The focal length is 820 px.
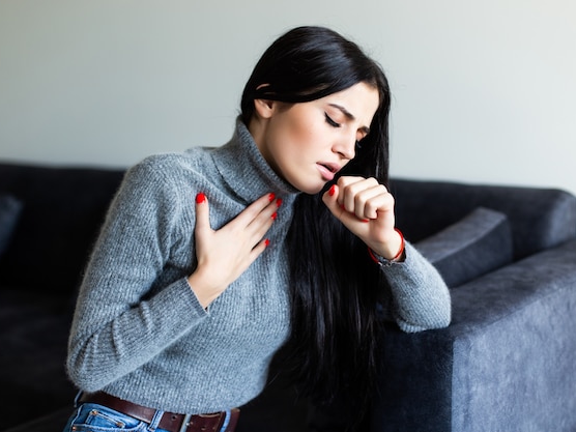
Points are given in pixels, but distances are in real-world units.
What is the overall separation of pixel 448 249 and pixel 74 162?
1824mm

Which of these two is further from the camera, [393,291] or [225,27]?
[225,27]

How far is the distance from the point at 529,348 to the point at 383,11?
3.79 feet

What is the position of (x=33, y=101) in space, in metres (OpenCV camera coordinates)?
(-0.98, -0.44, 3.15)

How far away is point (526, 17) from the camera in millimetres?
2069

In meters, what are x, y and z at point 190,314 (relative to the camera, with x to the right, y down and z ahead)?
(-0.15, 0.15, 1.24)

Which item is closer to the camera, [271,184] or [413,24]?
[271,184]

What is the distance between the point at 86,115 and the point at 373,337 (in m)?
1.90

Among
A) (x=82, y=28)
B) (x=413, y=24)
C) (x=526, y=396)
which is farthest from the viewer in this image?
(x=82, y=28)

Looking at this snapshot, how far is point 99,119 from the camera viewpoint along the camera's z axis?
117 inches

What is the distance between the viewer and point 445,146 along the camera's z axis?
2254 mm

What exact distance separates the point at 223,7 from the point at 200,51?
6.5 inches

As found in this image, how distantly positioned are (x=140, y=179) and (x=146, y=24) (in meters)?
1.64

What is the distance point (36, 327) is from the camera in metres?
2.37

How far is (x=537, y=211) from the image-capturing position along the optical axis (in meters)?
1.99

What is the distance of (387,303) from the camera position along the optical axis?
4.76ft

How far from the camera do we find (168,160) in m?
1.30

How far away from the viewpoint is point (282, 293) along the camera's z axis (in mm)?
1441

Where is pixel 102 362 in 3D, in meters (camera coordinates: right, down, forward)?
(-0.28, 0.22, 1.21)

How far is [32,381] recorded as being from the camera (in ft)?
6.57

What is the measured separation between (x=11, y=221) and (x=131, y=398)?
1.58m

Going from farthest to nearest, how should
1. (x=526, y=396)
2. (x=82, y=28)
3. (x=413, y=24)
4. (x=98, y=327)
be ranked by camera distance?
(x=82, y=28) > (x=413, y=24) > (x=526, y=396) > (x=98, y=327)

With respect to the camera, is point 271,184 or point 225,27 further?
point 225,27
